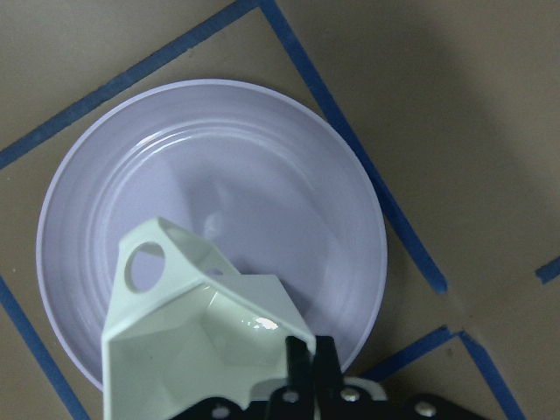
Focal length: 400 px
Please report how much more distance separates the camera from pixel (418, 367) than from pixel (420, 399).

146 millimetres more distance.

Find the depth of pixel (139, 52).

I'd say 249 millimetres.

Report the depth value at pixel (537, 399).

252 millimetres, roughly.

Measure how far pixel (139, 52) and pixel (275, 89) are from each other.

About 87 millimetres, straight-line.

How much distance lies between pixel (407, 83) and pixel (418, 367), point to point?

176 millimetres

